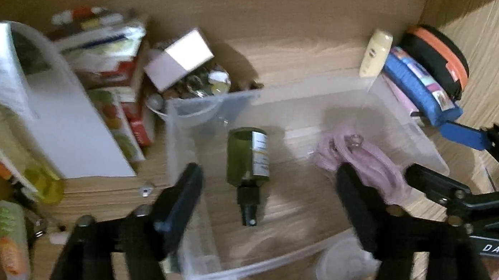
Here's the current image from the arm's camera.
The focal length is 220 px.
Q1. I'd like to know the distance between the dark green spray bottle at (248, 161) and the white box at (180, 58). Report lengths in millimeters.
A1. 123 millimeters

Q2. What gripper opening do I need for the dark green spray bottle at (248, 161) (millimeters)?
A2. 40 millimeters

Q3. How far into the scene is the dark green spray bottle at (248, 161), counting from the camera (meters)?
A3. 0.194 meters

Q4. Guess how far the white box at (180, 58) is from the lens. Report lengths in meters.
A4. 0.209 meters

